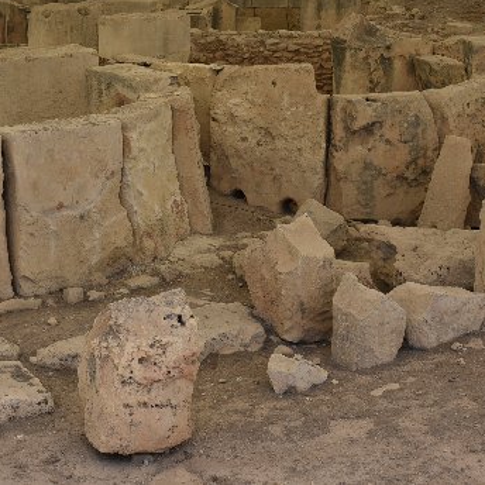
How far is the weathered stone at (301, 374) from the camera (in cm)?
562.5
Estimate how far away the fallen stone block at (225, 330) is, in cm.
622.7
